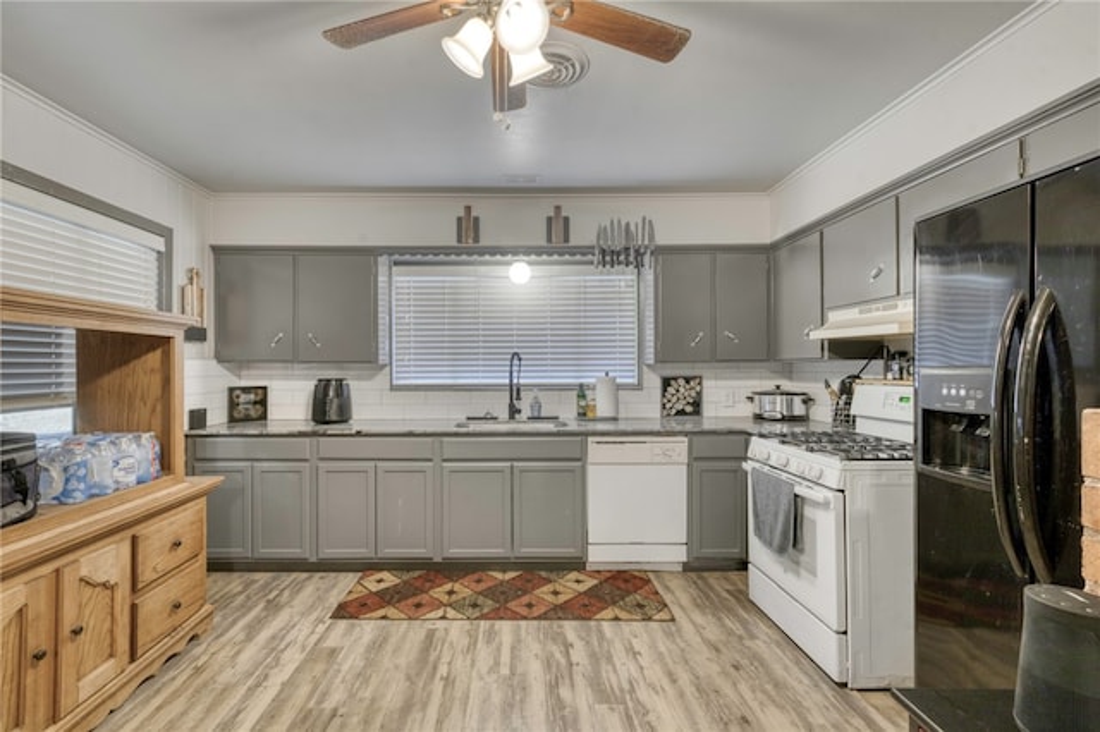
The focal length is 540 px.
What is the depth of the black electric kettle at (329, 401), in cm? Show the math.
Edges: (331, 377), (331, 424)
Actual size ≈ 32.5 cm
Size in pixels = 424 − 377 = 47 px
Distance from the camera = focal length × actual size / size in pixels = 540 × 32.5 / 47 = 373.4 cm
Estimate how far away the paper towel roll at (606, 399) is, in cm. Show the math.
Edges: (605, 374), (607, 419)
Actual size ≈ 31.8 cm
Size in pixels = √((607 − 605)² + (419 − 374)²) = 45 px
Distance from the camera = focal length × actual size / size in pixels = 540 × 31.8 / 45 = 381.6 cm
